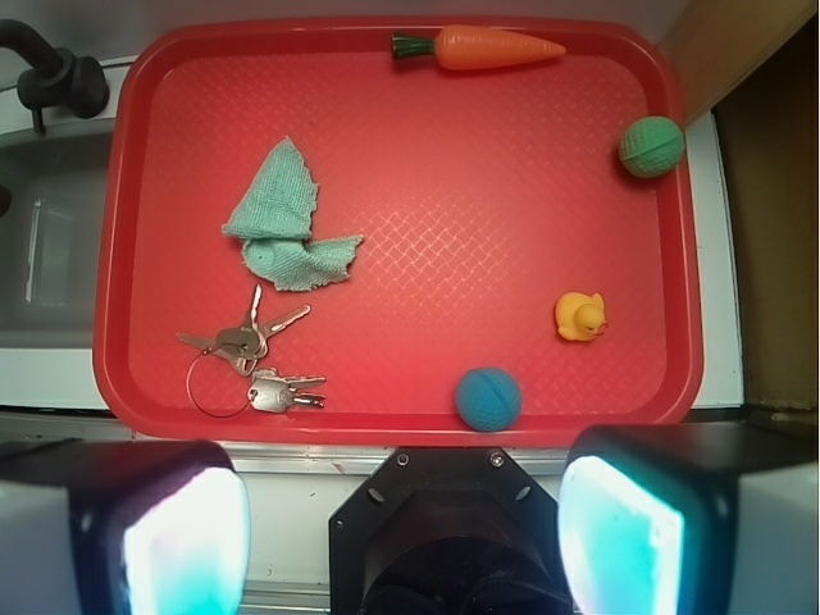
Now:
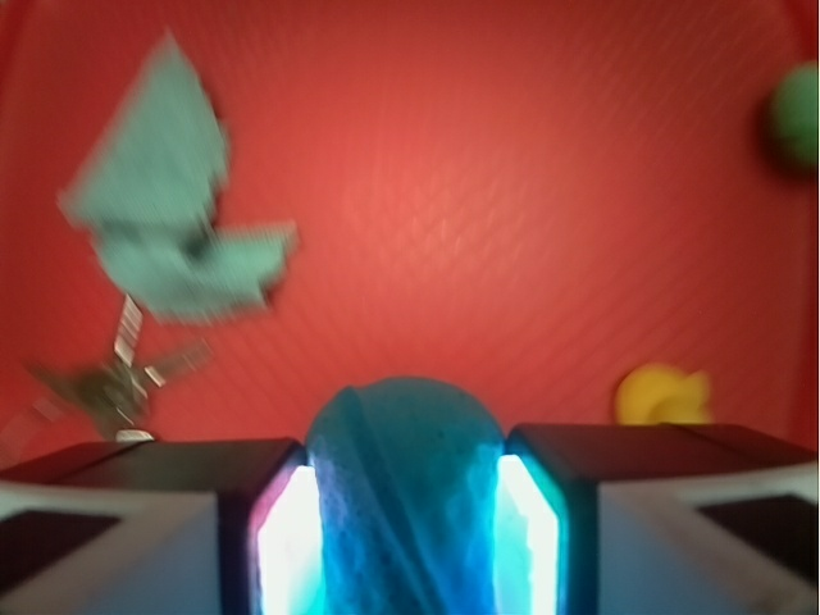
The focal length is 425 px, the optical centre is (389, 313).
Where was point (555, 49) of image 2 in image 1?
[497, 129]
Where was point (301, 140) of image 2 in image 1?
[360, 188]
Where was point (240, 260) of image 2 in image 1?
[330, 257]
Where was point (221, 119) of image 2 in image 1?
[312, 179]
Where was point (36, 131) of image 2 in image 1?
[191, 188]
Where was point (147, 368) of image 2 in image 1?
[275, 326]
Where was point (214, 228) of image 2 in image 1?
[313, 239]
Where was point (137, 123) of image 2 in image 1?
[264, 183]
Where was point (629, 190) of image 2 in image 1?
[547, 202]
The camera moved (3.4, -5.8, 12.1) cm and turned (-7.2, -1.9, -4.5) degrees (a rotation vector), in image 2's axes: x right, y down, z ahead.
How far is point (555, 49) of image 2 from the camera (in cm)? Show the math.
In image 1: (497, 129)
Lens distortion: too large to triangulate
Depth by eye ~ 17.0 cm
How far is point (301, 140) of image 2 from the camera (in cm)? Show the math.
In image 1: (360, 188)
Lens distortion: small
Without the rotation = (360, 188) rotated by (7.2, 1.9, 4.5) degrees = (386, 126)
Disparity in x = 386 - 301 = 85 px
Pixels from centre = 386 - 389 = -3 px
Depth = (focal length * move right - pixels from centre * move ahead) / disparity = (425 * 3.4 - (-3) * 12.1) / 85 = (1445 - (-36.3)) / 85 = 1481.3 / 85 = 17.4 cm
